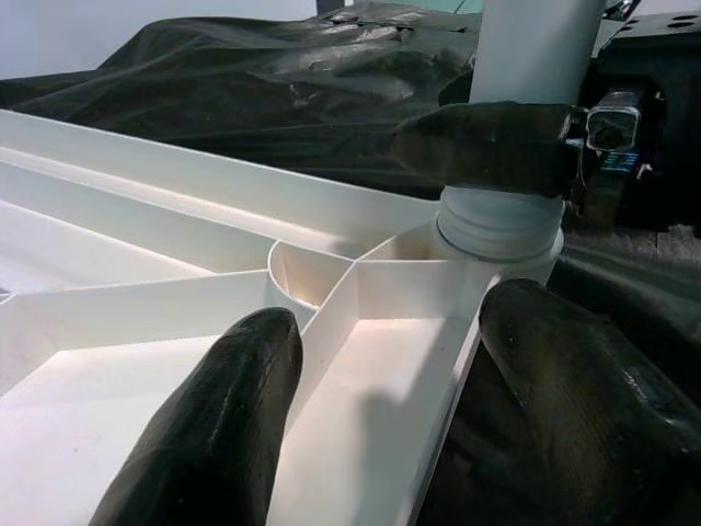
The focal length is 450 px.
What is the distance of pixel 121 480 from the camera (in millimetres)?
58

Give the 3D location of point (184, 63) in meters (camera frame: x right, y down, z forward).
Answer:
(-0.146, -0.174, 0.380)

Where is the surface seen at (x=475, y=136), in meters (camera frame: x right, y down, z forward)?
(0.037, -0.040, 0.139)

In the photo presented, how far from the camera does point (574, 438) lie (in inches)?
2.67

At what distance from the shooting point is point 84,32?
17.76 inches

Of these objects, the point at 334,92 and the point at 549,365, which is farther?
the point at 334,92

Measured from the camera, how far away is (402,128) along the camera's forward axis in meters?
0.161

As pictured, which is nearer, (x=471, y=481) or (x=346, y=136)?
(x=471, y=481)

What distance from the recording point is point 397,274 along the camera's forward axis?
0.552 ft

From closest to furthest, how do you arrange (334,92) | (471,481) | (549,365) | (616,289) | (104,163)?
(549,365), (471,481), (616,289), (104,163), (334,92)

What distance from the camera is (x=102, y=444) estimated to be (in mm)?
143

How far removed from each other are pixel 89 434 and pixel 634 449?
0.154 metres

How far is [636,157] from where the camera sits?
0.118m

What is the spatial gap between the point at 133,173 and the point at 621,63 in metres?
0.236

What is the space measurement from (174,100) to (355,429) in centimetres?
29.5

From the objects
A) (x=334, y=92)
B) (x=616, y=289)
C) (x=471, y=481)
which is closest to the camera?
(x=471, y=481)

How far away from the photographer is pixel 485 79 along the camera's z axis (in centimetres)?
14.6

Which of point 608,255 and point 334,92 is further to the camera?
point 334,92

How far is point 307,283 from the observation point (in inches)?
7.17

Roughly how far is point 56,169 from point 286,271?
0.181 meters

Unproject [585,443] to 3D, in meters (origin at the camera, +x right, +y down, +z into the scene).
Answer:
(0.033, 0.026, 0.065)

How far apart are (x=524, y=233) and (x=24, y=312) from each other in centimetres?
18.2

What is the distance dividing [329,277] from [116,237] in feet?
0.392
